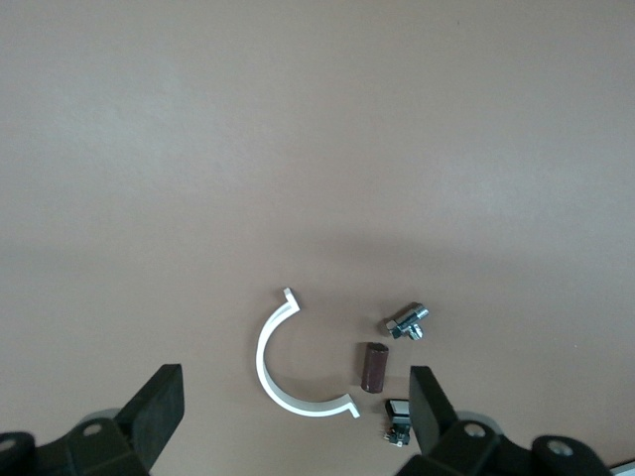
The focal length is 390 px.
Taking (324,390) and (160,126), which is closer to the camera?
(160,126)

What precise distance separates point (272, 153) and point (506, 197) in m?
0.321

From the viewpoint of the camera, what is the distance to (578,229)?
0.540 m

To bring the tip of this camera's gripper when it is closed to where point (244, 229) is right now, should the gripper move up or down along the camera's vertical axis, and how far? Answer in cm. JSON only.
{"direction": "up", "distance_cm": 7.8}

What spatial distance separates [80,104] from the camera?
44.8 cm

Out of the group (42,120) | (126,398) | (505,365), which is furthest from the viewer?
(505,365)

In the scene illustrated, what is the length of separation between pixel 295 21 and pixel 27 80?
12.50 inches

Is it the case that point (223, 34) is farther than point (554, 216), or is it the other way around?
point (554, 216)

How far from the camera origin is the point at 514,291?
0.542 m

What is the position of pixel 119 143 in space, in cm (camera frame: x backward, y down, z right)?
(-45.8, -11.9, -24.1)

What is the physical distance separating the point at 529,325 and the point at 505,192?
0.197m

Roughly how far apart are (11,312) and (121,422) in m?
0.483

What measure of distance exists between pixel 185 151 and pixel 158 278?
0.534 feet

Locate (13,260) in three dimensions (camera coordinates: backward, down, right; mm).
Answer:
(-464, 22, -374)

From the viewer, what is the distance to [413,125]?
1.622 feet

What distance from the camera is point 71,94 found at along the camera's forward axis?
0.445m

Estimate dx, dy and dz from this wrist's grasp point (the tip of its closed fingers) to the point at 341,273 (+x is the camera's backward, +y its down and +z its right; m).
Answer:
(-0.347, -0.021, 0.038)

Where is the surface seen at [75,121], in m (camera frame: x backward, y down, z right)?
(-0.450, -0.143, -0.289)

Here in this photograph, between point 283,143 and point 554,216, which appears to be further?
point 554,216

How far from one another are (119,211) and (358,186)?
0.299 m

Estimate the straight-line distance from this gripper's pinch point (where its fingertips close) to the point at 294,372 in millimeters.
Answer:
378

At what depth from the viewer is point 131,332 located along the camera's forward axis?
0.492 meters

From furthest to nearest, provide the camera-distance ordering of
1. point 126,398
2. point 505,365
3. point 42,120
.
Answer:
point 505,365 → point 126,398 → point 42,120

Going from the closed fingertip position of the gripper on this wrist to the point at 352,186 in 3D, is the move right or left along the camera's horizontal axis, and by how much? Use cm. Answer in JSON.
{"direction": "right", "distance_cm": 5.2}

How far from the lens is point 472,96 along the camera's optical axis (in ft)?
1.633

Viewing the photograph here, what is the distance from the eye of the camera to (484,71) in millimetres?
495

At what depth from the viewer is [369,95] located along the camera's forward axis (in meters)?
0.483
